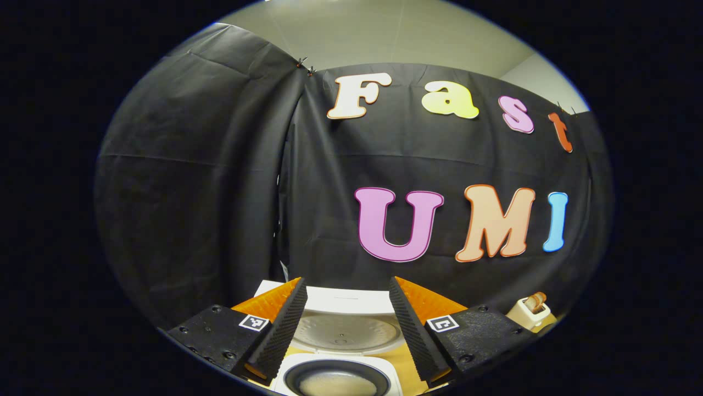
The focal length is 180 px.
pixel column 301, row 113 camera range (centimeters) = 65.6
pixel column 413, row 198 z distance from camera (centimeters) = 55.9
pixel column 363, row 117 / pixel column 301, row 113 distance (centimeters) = 27.3
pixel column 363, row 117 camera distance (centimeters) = 64.1
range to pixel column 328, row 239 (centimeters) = 61.3
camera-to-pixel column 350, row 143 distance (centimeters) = 65.0
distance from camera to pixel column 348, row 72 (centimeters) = 67.9
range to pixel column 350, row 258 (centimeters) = 60.1
